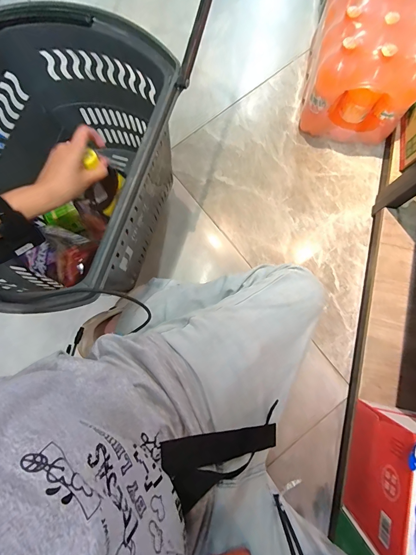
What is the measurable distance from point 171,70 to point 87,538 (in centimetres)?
55.8

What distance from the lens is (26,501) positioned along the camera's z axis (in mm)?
168

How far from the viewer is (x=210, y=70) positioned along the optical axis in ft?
2.94

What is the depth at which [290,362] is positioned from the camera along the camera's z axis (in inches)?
20.91

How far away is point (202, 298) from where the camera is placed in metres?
0.59

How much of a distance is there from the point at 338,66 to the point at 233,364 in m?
0.67

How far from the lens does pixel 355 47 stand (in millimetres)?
622

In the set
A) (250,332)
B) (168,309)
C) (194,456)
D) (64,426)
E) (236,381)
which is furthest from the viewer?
(168,309)

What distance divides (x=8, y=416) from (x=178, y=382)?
0.22m

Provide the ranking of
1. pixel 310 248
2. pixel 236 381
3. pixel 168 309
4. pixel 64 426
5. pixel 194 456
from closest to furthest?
1. pixel 64 426
2. pixel 194 456
3. pixel 236 381
4. pixel 168 309
5. pixel 310 248

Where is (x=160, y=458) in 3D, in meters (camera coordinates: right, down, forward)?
(-0.048, 0.182, 0.314)

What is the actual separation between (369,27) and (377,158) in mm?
322

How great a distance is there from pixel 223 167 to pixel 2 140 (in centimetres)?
52.4

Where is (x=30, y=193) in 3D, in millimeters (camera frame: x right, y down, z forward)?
(-238, -113, 404)

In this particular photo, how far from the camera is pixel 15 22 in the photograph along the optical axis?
50.6 cm

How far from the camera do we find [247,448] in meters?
0.42

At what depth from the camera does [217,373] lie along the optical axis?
433mm

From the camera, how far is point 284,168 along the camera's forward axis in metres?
0.86

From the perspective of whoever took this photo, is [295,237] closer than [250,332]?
No

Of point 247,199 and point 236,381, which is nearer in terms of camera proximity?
point 236,381

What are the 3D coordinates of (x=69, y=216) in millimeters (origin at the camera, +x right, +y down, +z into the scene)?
(-324, -143, 706)

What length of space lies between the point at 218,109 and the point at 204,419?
840mm

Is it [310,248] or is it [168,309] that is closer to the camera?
[168,309]
